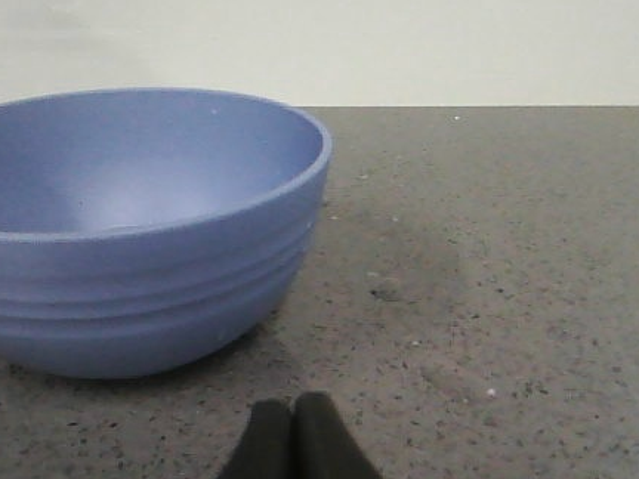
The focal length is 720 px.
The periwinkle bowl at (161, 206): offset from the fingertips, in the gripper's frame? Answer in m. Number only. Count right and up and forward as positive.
[-0.057, -0.022, 0.209]
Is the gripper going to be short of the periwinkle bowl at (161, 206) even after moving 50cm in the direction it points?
no
